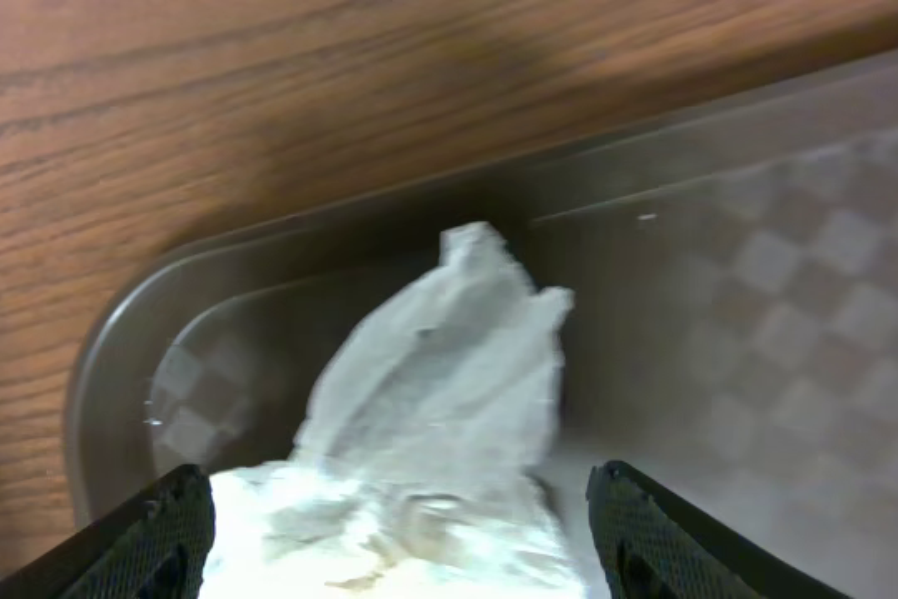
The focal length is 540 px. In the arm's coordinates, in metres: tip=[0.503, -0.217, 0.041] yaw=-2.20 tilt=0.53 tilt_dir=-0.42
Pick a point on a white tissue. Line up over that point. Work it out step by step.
White tissue: pixel (398, 513)
Spot straight below the gripper: (401, 470)
Error right in the picture ~ -0.001 m
Error up in the picture ~ -0.009 m
Picture right, in the arm's axes = (cos(yaw), sin(yaw)) = (cos(-2.20), sin(-2.20)) = (-0.589, -0.808)
Picture up, in the arm's axes = (-sin(yaw), cos(yaw)) = (0.808, -0.589)
Move = error right * picture right + error up * picture up = -0.001 * (-0.589, -0.808) + (-0.009) * (0.808, -0.589) = (-0.007, 0.006) m
Target = tip + move = (0.503, -0.217) + (-0.007, 0.006) = (0.496, -0.211) m
Distance to move = sqrt((-0.007)**2 + 0.006**2) = 0.009 m
Lined up to begin with (within 0.02 m)? 0.009 < 0.02, so yes
